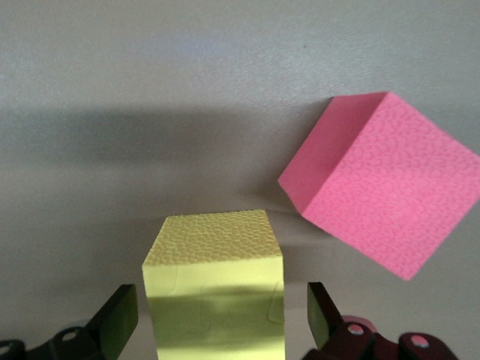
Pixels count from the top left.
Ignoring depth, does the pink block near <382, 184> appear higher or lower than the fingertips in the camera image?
Higher

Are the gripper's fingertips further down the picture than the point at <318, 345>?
No

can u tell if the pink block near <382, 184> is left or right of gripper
Right

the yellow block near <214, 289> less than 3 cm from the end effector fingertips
No

